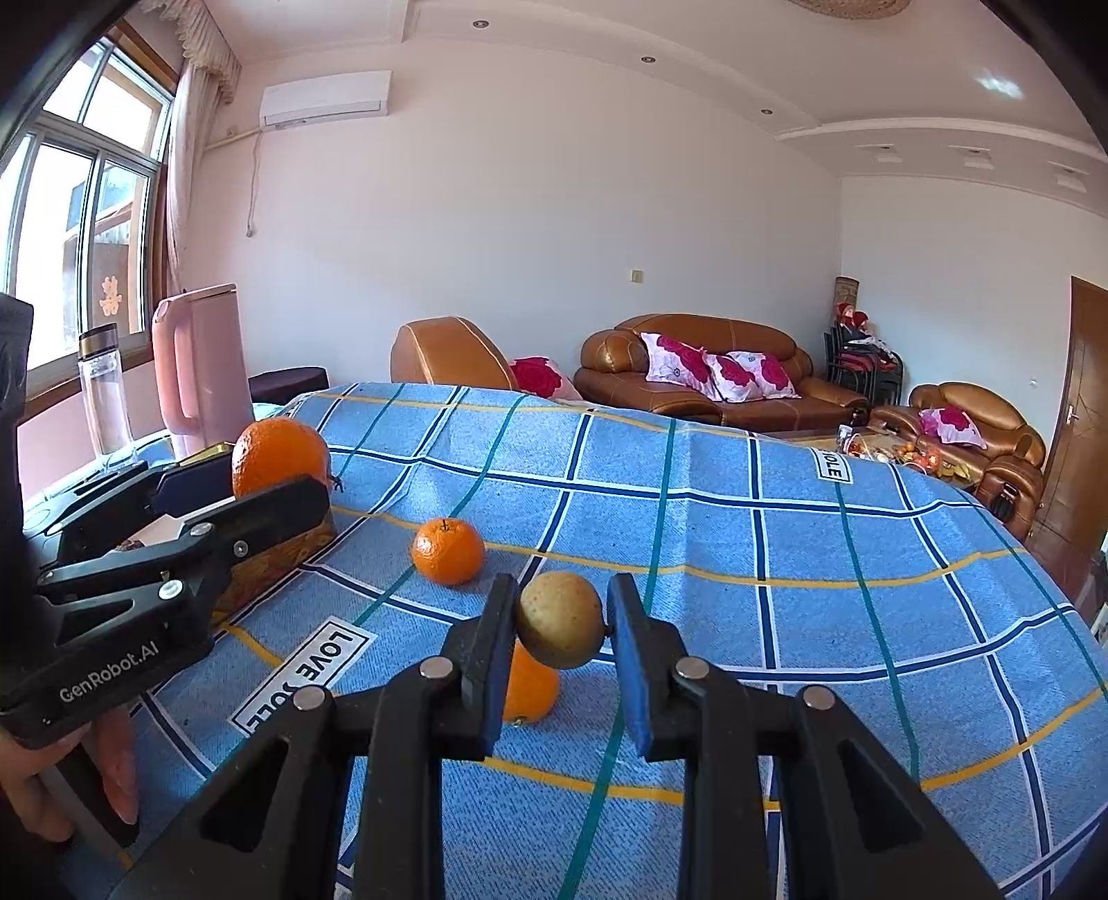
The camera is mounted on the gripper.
Let me know whether the orange located at [448, 548] exceeds 1.9cm in width. (Y/N) Y.
Find the depth of the small tan fruit located at [559, 623]. Approximately 10.1cm.
Judging from the image, how far is the orange located at [448, 548] from the small tan fruit located at [559, 623]? Approximately 16.4cm.
